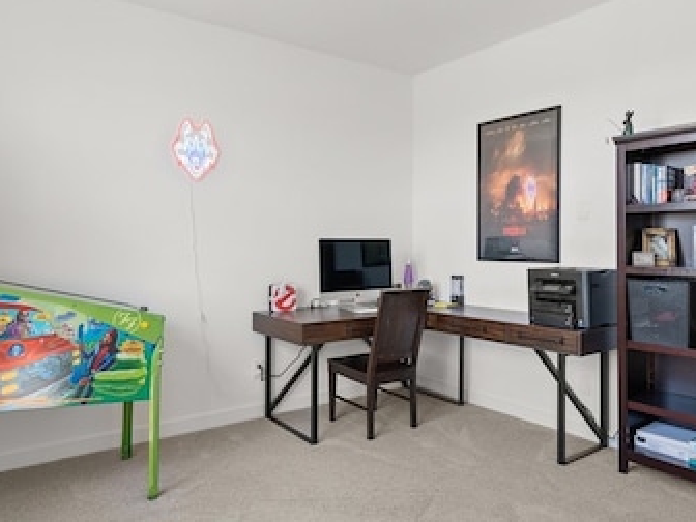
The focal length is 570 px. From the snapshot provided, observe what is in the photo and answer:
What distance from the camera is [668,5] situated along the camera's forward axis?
3.13 m

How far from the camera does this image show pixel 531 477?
9.66 ft

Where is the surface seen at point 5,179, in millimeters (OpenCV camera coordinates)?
(-1861, -444, 3221)

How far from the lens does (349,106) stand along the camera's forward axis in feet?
14.9

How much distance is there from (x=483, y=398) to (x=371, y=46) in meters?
2.75

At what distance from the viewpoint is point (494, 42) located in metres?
4.14

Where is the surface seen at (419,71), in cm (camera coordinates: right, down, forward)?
(62, -160, 481)

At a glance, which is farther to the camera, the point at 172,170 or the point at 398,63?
the point at 398,63

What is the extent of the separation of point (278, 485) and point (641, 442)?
1910 millimetres

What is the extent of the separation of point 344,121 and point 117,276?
6.83 ft

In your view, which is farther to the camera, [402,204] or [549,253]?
[402,204]

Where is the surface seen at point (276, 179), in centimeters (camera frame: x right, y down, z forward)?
(-51, -59, 417)

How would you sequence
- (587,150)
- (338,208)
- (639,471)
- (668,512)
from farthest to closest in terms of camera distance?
(338,208) → (587,150) → (639,471) → (668,512)

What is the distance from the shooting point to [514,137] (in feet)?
13.2

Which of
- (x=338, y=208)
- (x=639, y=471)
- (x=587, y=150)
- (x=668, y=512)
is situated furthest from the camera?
(x=338, y=208)

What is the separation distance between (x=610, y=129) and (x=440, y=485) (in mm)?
2329

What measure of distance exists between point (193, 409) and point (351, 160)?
220 centimetres

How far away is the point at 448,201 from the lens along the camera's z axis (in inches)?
181

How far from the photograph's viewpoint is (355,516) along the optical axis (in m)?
2.57

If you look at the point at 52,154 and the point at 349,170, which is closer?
the point at 52,154

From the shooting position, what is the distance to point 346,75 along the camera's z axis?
4531 mm

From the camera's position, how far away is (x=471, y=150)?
4.39 m

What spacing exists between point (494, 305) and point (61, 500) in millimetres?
2979
